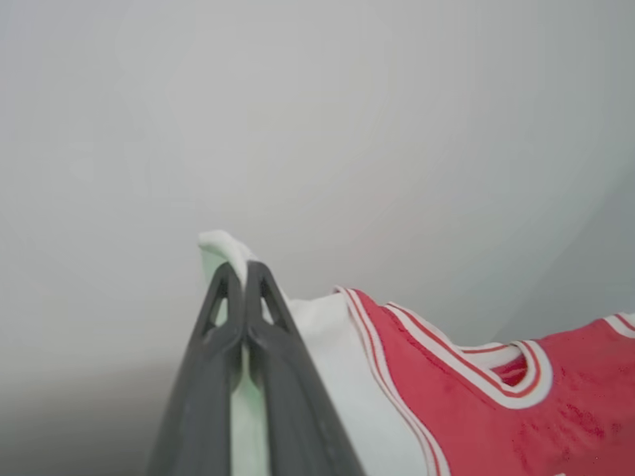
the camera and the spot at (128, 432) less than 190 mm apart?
Nope.
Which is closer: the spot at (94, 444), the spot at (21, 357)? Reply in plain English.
Of the two, the spot at (94, 444) and the spot at (21, 357), the one nearest the camera is the spot at (21, 357).
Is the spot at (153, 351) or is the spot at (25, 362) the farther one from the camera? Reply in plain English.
Given the spot at (153, 351) and the spot at (25, 362), the farther one from the lens is the spot at (153, 351).
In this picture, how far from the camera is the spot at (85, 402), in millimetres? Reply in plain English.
The z-distance from the camera to the spot at (85, 402) is 335 mm.
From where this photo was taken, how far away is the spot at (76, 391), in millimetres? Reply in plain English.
From where the picture was taken, the spot at (76, 391) is about 327 mm away.
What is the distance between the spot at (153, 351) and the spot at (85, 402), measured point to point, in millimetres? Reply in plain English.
Measured point to point, the spot at (153, 351) and the spot at (85, 402) are 74 mm apart.
